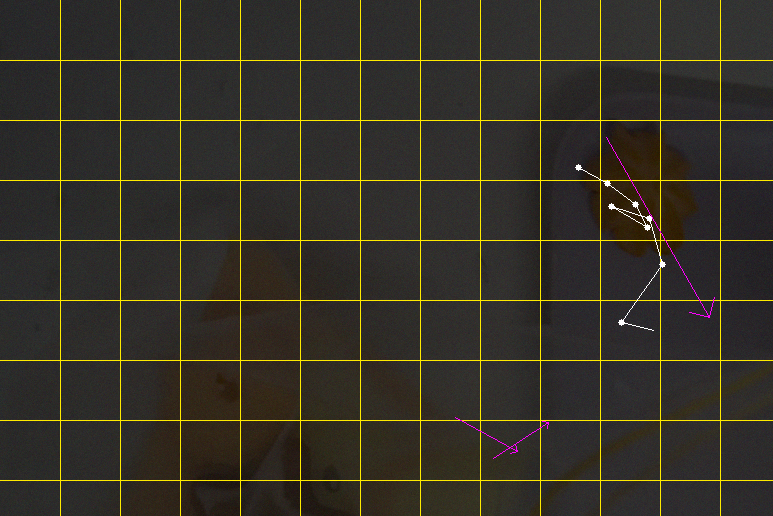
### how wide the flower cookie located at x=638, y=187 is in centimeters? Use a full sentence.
To grasp the flower cookie located at x=638, y=187, the gripper must open about 4.2 centimeters.

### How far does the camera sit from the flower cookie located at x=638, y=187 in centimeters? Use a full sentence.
The flower cookie located at x=638, y=187 lies at roughly 27.4 centimeters from the camera.

